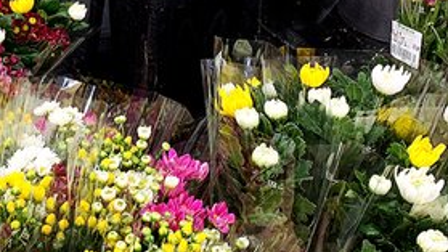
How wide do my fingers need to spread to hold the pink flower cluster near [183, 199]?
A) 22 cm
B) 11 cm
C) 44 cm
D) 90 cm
B)
